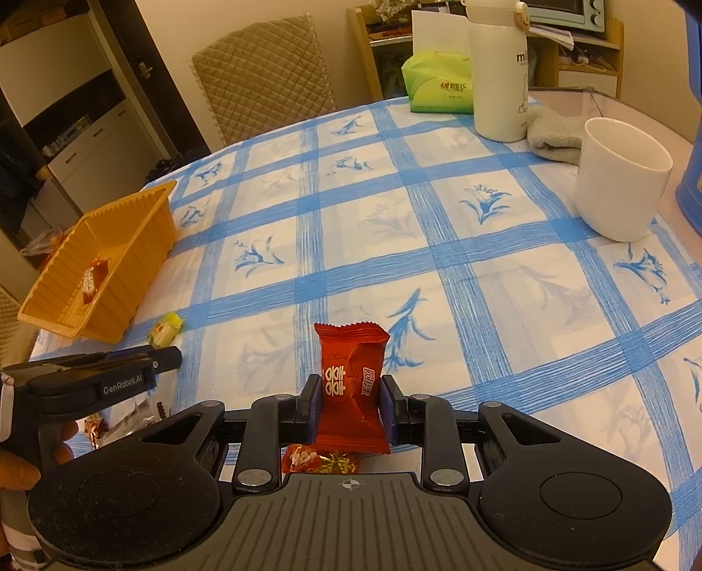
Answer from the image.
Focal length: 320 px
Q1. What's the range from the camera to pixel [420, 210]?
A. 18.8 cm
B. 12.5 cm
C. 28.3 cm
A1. C.

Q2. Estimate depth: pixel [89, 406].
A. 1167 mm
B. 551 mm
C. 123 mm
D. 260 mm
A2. C.

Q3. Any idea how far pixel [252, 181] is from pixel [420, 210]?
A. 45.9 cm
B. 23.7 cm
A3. B.

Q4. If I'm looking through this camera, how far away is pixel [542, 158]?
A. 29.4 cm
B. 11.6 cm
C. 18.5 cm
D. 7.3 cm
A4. A.

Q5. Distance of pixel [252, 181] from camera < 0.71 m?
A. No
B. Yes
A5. B.

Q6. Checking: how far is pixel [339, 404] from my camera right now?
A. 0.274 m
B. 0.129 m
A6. B.

